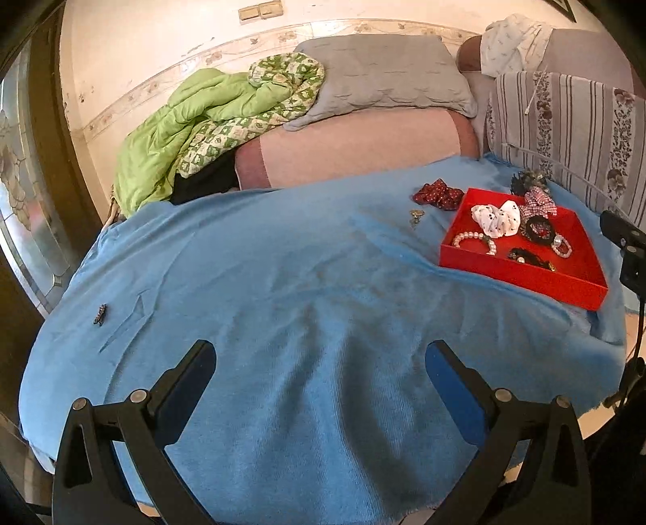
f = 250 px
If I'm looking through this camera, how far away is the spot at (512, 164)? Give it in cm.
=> About 56.0 cm.
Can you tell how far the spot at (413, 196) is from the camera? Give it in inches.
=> Somewhere near 17.8 in.
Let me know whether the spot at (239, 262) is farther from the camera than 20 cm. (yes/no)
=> yes
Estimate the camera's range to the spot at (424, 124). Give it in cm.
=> 63.7 cm.
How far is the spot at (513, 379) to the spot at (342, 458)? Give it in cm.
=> approx 15.6 cm
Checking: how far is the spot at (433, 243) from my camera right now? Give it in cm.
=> Close to 34.2 cm.
